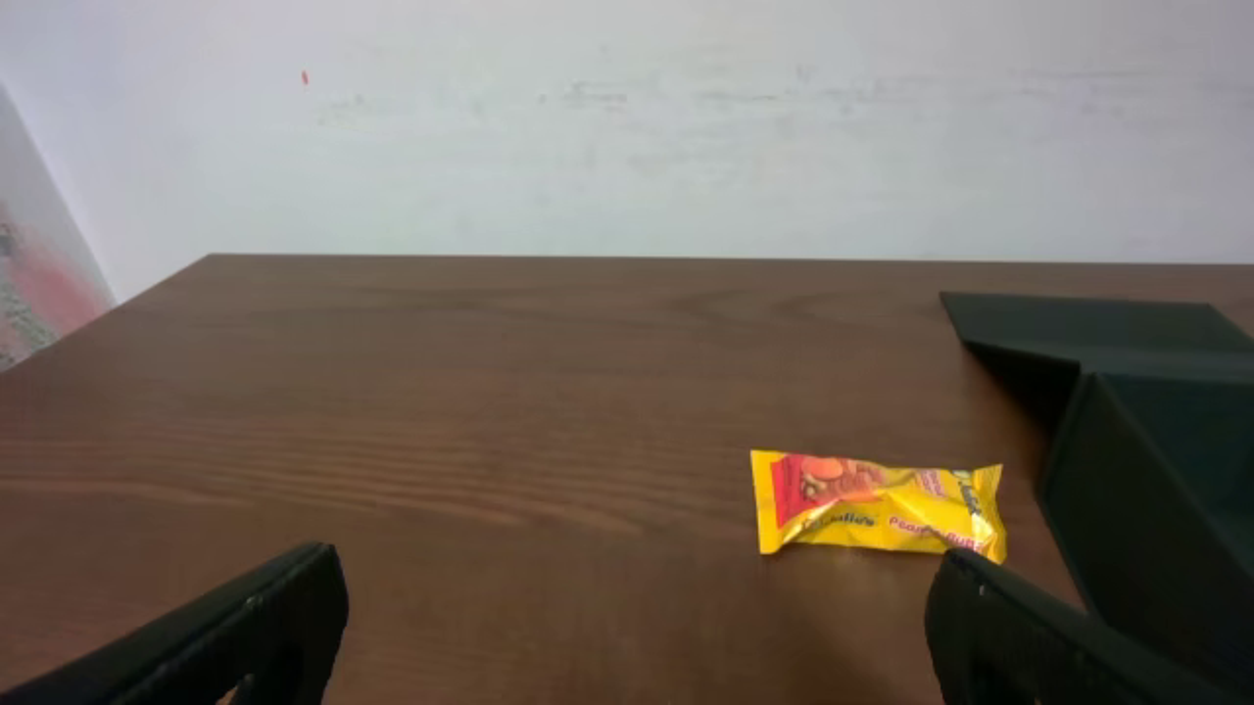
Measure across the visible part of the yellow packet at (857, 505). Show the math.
True span ≈ 11.0 cm
Opposite edges: (757, 501), (996, 511)
Apparent span = √((996 - 757)² + (511 - 501)²) = 239 px
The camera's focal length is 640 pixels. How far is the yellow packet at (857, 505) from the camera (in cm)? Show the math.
Depth = focal length × true span / apparent span = 640 × 11.0 / 239 = 29.5 cm
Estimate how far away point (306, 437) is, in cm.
40.5
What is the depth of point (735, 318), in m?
0.516
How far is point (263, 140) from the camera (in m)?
0.643
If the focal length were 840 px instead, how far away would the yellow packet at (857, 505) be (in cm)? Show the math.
Depth = focal length × true span / apparent span = 840 × 11.0 / 239 = 38.7 cm
